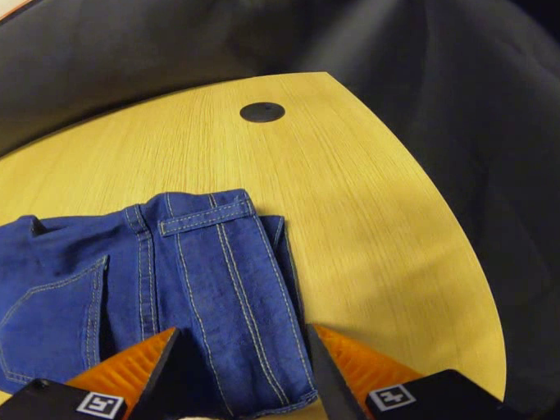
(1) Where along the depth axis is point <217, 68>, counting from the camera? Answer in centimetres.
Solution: 38.5 cm.
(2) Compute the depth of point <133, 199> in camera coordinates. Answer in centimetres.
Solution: 23.9 cm.
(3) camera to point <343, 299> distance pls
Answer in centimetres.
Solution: 17.6 cm.
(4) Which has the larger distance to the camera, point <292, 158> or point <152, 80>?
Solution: Point <152, 80>.
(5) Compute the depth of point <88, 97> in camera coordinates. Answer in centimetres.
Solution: 33.0 cm.
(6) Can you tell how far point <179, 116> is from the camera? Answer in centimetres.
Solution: 34.0 cm.
